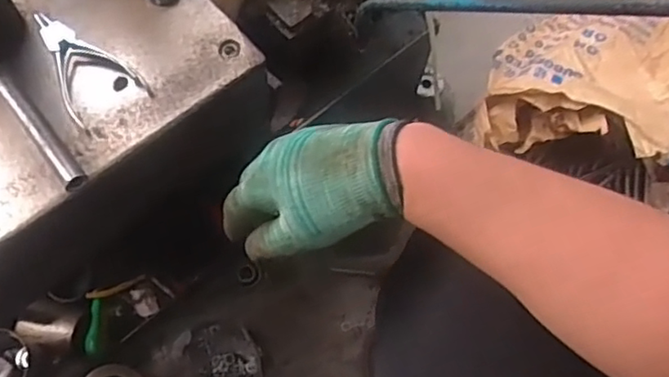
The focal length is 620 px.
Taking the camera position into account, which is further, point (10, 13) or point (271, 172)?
point (10, 13)

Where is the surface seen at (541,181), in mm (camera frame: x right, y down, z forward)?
(122, -4, 382)

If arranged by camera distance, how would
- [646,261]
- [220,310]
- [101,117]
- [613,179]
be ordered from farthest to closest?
[613,179]
[220,310]
[101,117]
[646,261]

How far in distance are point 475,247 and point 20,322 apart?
2.243 feet

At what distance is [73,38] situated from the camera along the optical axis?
550 millimetres

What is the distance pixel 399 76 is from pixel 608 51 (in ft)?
0.959

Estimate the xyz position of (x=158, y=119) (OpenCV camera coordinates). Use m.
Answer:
(-0.155, -0.060, 0.537)

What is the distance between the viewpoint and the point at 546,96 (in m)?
0.859

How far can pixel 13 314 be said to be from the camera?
828 millimetres

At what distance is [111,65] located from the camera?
555 mm

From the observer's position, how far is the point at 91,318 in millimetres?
847

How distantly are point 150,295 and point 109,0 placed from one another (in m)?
0.465

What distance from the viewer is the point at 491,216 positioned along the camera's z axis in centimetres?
38.0

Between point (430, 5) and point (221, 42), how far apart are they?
192 millimetres

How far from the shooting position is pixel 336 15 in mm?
717

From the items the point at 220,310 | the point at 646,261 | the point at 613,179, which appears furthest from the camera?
the point at 613,179

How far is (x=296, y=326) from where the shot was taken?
0.911 meters

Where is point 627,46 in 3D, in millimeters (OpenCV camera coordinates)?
(412, -201, 923)

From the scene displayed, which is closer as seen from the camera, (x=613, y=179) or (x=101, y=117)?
(x=101, y=117)

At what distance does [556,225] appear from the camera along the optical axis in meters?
0.358

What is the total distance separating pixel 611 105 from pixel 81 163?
25.81 inches

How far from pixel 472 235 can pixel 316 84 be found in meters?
0.400

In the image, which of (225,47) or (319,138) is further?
(225,47)
